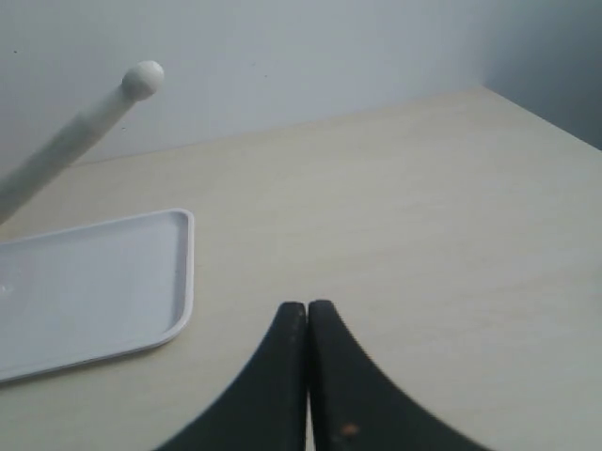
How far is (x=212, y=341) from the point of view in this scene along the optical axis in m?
0.360

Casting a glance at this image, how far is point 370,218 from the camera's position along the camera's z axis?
46.8 centimetres

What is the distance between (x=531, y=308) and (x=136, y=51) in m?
0.531

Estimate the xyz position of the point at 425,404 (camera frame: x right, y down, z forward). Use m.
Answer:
(0.079, 0.123, 0.293)

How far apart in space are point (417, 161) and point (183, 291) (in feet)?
1.024

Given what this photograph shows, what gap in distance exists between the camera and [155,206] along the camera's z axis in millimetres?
545

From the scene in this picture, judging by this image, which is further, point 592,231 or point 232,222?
point 232,222

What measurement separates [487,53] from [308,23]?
0.891ft

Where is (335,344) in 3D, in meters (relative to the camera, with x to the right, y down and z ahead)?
(0.007, 0.027, 0.092)

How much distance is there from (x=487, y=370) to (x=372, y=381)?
10.38 inches

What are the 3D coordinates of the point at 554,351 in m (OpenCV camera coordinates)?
(0.169, 0.095, 0.311)

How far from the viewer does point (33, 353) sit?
36.9 cm

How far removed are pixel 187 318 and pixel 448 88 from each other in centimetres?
53.0

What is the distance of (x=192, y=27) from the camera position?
0.591 metres

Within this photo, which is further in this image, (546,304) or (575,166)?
(575,166)

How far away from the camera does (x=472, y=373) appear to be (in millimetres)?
306

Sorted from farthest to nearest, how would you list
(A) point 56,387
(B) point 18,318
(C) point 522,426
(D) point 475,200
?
1. (D) point 475,200
2. (B) point 18,318
3. (A) point 56,387
4. (C) point 522,426

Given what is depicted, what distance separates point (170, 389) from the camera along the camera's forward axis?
1.077ft

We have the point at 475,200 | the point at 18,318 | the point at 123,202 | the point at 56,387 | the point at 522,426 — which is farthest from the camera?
the point at 123,202

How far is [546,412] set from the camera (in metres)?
0.277

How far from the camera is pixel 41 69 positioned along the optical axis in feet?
1.935

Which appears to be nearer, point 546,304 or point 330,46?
point 546,304

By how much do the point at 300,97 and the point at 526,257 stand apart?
0.393 metres
